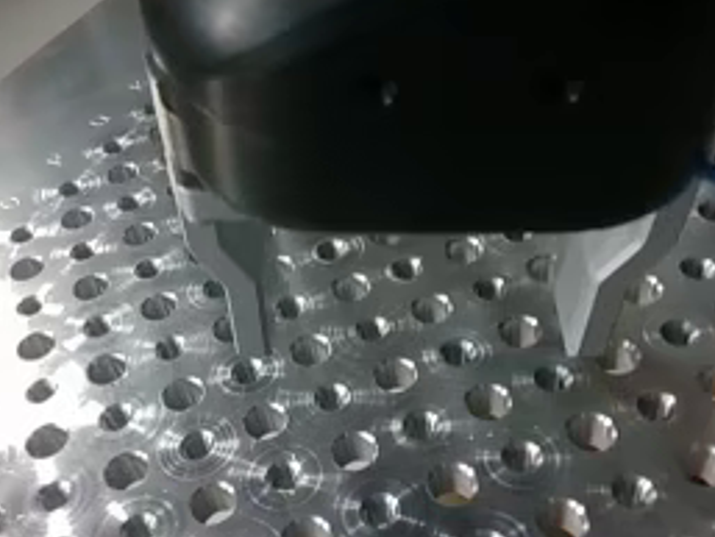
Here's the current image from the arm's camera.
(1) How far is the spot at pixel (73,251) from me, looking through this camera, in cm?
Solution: 21.4 cm
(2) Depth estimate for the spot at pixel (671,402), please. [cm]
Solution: 16.1 cm
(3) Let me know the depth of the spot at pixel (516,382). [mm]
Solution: 168 mm
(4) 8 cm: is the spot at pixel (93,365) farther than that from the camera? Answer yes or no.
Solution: yes
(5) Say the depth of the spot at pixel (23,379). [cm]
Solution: 18.5 cm
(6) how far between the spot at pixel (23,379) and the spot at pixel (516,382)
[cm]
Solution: 10.6 cm
